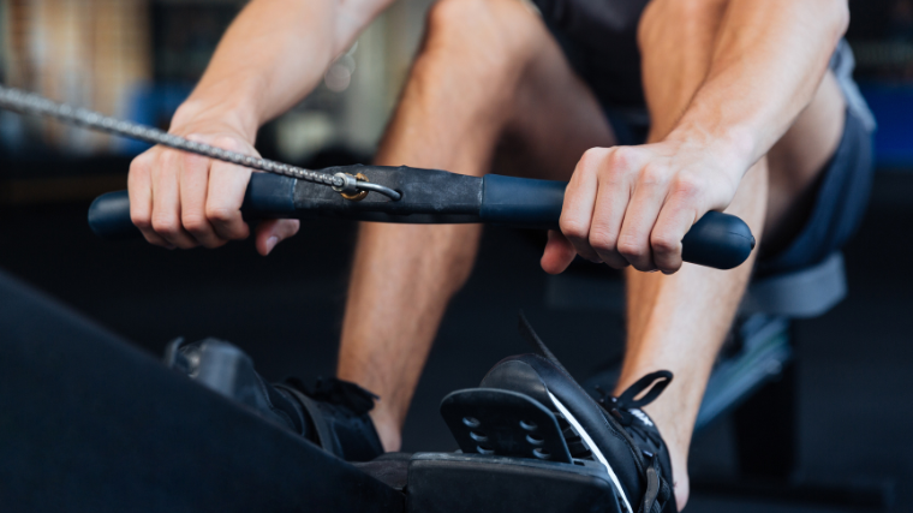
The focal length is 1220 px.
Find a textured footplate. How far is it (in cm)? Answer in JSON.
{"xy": [503, 424], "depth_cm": 85.5}
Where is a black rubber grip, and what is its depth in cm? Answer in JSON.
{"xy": [497, 207], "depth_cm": 90.0}
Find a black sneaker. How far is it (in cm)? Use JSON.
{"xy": [287, 399], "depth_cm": 100.2}
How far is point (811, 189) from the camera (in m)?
1.433
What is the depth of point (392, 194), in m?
0.894
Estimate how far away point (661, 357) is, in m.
1.153
